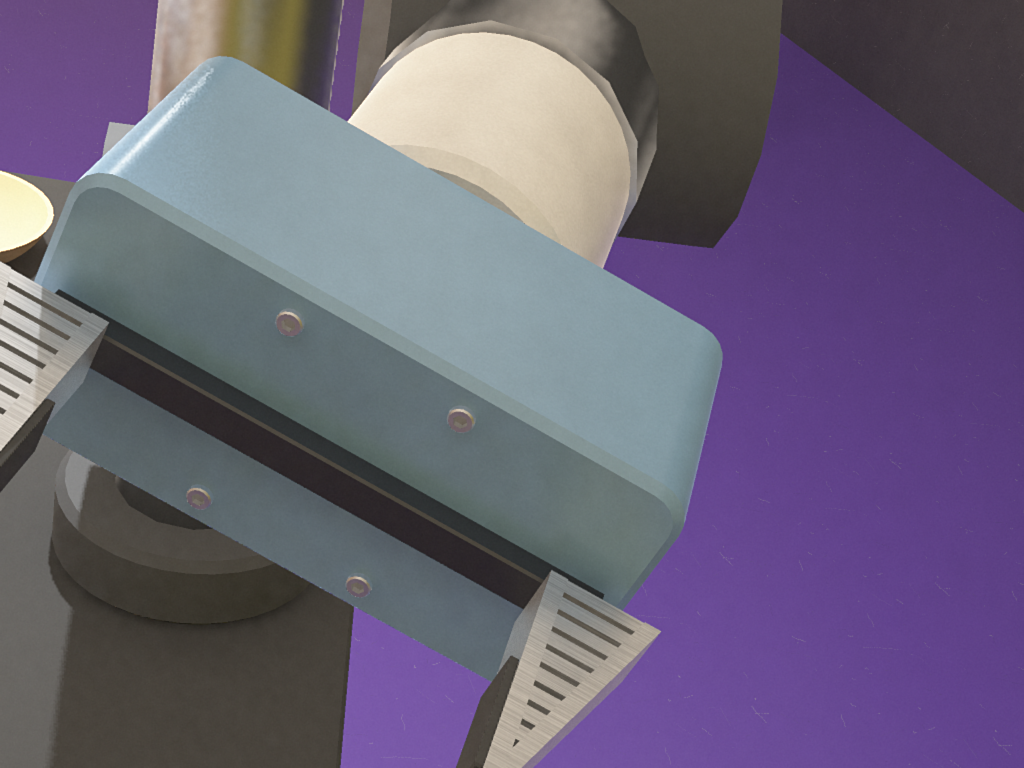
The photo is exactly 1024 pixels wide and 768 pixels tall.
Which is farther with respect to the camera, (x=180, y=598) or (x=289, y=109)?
(x=180, y=598)

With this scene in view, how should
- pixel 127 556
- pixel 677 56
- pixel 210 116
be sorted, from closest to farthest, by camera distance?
pixel 210 116
pixel 677 56
pixel 127 556

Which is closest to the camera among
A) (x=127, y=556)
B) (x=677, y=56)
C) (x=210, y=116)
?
(x=210, y=116)

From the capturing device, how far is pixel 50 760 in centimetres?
66.6

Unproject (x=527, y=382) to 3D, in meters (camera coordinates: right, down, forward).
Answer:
(0.003, 0.000, 0.305)

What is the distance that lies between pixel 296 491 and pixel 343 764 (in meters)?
1.485

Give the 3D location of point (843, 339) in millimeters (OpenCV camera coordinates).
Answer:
(529, -71, 2761)

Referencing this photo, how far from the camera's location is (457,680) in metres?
1.892

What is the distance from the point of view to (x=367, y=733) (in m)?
1.796

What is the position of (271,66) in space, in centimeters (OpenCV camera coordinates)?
(-9.2, -12.1, 65.9)

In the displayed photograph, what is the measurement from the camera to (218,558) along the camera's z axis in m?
0.733

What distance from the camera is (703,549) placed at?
7.194ft

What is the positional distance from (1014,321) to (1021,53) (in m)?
0.677

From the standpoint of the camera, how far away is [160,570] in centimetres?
72.6

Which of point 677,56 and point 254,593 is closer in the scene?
point 677,56

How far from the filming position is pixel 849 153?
11.335 feet

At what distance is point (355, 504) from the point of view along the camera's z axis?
0.309 m

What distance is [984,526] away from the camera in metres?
2.366

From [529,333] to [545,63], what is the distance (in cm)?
10.2

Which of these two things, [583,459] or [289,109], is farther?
[289,109]

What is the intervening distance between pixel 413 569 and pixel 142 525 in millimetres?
444

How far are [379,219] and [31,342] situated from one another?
69mm

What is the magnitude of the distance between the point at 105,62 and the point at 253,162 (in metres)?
2.951
